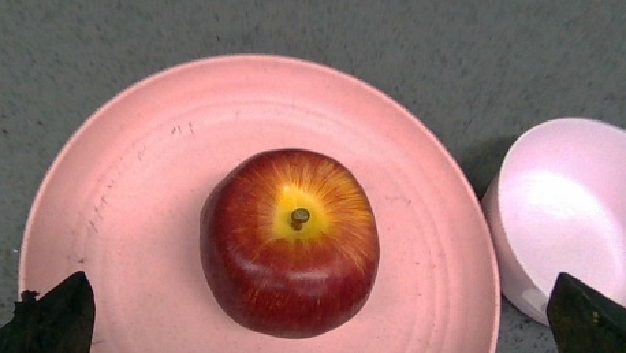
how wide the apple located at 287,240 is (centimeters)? About 7.1 cm, judging by the image.
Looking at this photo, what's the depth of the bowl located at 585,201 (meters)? About 0.323 m from the camera.
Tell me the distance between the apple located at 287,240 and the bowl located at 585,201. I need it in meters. Close to 0.216 m.
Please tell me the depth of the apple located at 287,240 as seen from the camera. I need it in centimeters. I'd estimate 20.9 cm.
